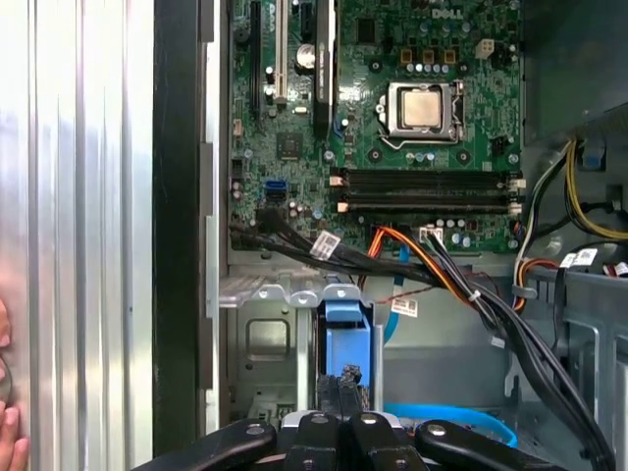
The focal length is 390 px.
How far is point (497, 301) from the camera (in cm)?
27.0
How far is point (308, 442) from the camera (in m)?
0.10
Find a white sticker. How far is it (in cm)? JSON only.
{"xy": [326, 244], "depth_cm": 25.1}
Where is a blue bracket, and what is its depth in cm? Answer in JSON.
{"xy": [347, 342], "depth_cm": 18.3}
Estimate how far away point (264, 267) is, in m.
0.33
